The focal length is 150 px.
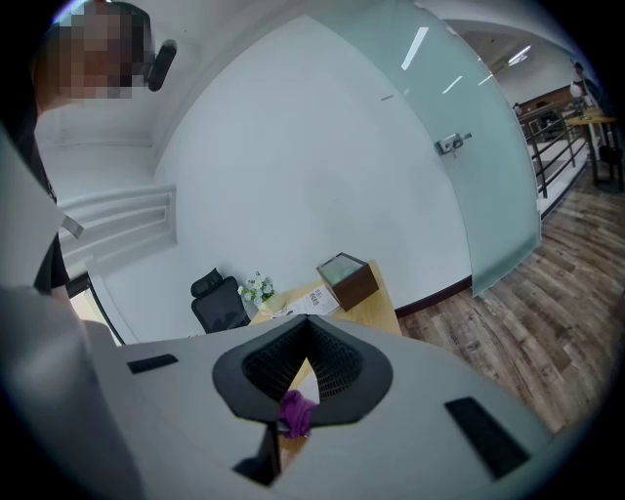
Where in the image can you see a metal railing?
(562,136)

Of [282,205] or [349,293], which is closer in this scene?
[349,293]

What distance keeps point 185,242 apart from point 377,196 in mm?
1892

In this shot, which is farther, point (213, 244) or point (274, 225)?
point (213, 244)

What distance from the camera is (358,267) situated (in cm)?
41.9

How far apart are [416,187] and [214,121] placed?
61.00 inches

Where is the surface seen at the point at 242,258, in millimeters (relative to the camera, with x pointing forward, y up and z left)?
(1176, -99, 563)

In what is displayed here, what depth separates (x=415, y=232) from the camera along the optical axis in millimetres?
782

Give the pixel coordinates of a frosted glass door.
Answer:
(487,166)

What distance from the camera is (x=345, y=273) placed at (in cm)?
42.6

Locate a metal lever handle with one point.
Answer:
(449, 144)

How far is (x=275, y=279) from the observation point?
115.2 cm

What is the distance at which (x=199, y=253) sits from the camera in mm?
1333

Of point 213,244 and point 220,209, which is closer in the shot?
point 220,209

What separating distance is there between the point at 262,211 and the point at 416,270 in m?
1.13

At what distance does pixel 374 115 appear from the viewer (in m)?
0.63

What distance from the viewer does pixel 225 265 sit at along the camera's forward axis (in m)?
1.26

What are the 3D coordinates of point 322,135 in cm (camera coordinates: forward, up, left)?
(74.5, 65.2, -7.6)

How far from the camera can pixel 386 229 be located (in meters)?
0.82

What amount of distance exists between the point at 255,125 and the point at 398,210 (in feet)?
3.55
